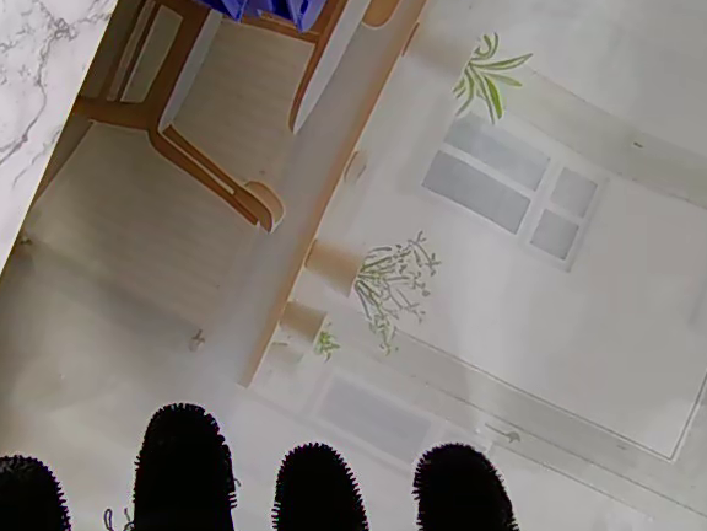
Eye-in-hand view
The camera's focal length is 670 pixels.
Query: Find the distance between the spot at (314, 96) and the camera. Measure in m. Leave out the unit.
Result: 0.623
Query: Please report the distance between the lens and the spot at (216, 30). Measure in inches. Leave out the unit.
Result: 25.5
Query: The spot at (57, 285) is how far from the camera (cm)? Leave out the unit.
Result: 61.0
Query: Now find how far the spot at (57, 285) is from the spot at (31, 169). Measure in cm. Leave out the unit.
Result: 18.6
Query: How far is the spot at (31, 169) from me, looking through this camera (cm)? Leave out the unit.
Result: 45.3
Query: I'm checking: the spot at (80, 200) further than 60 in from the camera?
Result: No
